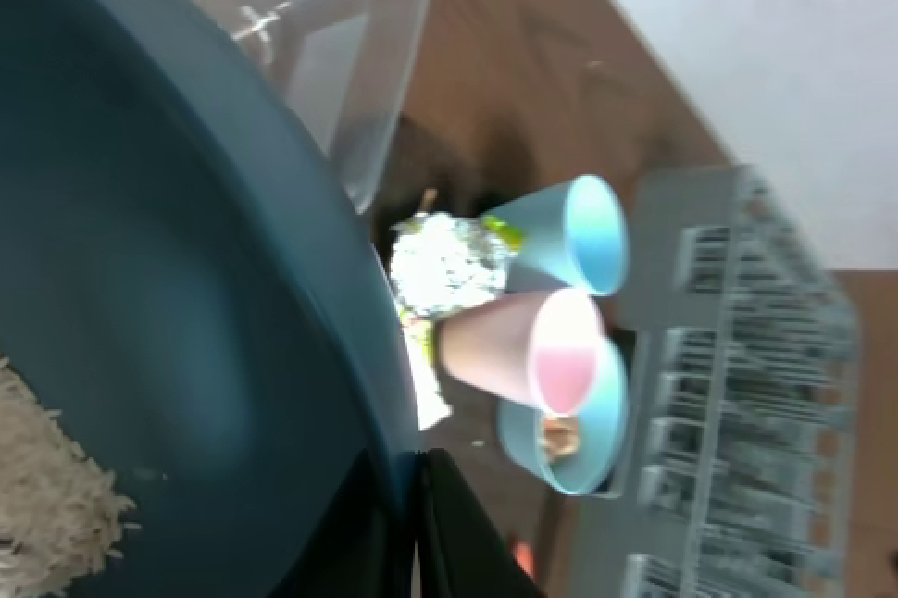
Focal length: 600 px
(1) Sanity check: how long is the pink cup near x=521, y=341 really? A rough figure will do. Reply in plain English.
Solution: Judging from the image, the pink cup near x=521, y=341 is about 101 millimetres long.
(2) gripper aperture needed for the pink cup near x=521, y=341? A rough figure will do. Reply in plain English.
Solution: The pink cup near x=521, y=341 is approximately 65 millimetres in width.
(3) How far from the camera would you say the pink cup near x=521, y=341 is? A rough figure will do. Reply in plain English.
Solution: In camera coordinates, the pink cup near x=521, y=341 has a depth of 344 millimetres.
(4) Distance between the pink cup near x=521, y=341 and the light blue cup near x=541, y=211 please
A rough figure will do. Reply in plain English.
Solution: Measured in 3D, the distance from the pink cup near x=521, y=341 to the light blue cup near x=541, y=211 is 84 millimetres.
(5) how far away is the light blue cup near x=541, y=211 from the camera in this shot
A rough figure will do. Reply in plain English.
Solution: The range from the camera to the light blue cup near x=541, y=211 is 372 millimetres.
